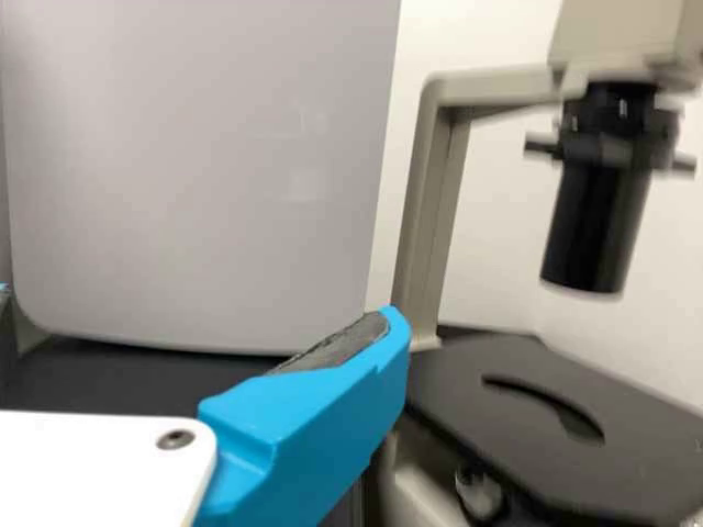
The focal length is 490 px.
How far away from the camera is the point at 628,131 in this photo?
256 mm

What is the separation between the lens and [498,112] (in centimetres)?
35.4

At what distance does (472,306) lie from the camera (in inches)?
31.55

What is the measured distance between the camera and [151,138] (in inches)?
14.37

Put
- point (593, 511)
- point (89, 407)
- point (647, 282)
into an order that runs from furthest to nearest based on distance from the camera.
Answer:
point (647, 282) > point (89, 407) > point (593, 511)

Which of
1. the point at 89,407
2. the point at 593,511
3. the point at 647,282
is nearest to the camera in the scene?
the point at 593,511

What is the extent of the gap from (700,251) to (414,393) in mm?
466

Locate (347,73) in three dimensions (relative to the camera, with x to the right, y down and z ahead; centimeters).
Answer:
(-0.2, -13.4, 35.0)

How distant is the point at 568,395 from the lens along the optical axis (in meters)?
0.34

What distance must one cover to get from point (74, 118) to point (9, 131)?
0.166 ft

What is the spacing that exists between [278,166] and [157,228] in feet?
0.35

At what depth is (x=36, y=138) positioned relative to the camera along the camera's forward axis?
36.5cm

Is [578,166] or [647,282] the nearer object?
[578,166]

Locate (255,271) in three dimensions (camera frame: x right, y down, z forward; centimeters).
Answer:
(-7.6, 0.7, 39.1)

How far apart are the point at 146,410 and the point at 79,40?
260 millimetres

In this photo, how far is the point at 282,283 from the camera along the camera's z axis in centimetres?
39.3

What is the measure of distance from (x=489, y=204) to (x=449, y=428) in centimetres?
53.0

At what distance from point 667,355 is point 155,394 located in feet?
1.99

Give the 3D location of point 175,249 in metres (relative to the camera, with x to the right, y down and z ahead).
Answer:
(-0.138, -0.010, 0.388)

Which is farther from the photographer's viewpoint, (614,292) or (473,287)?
(473,287)

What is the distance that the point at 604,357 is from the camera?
0.71m

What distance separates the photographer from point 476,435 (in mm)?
276

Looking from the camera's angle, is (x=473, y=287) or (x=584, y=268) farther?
(x=473, y=287)
